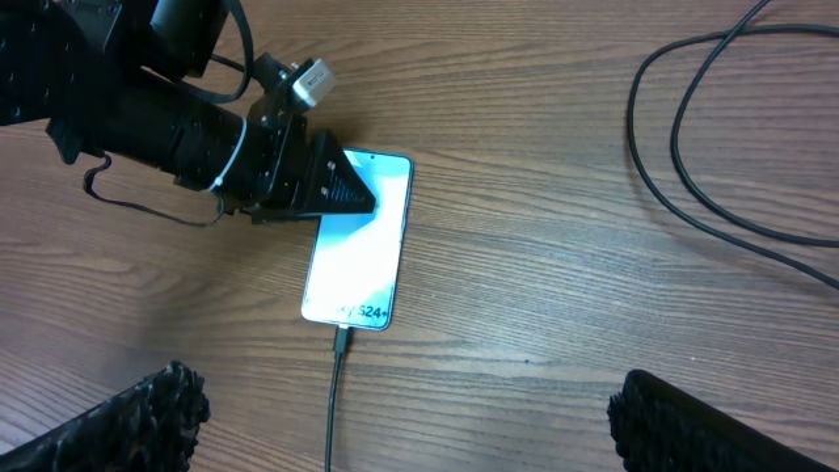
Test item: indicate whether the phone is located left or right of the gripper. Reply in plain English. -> Relative to my fingers, the phone is on my left.
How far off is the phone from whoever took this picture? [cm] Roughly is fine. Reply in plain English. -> From the lens, the phone is about 37 centimetres away.
